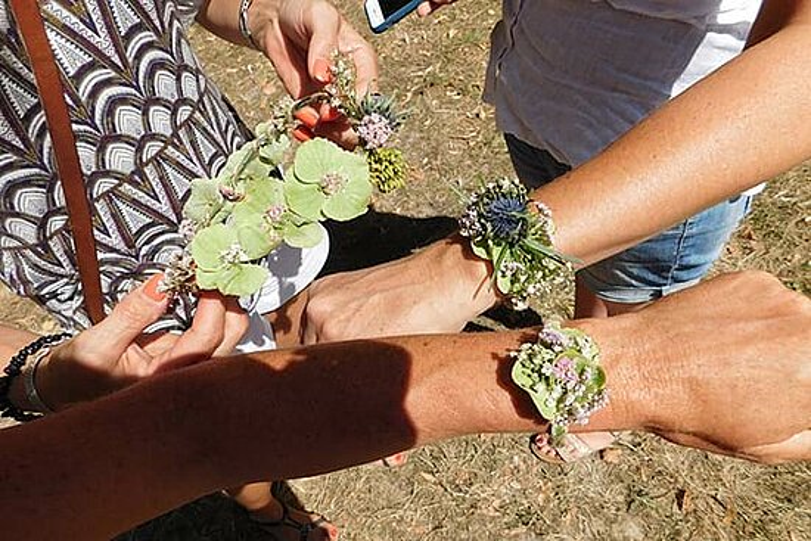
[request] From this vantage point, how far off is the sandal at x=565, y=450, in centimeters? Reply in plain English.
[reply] Along the camera's viewing axis, the sandal at x=565, y=450 is 182 cm out.
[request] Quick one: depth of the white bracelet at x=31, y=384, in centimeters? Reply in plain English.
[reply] As far as I can tell, the white bracelet at x=31, y=384 is 121 cm from the camera.
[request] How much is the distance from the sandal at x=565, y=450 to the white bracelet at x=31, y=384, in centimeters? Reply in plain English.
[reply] Measured in 3D, the distance from the sandal at x=565, y=450 to the white bracelet at x=31, y=384 is 85 cm.
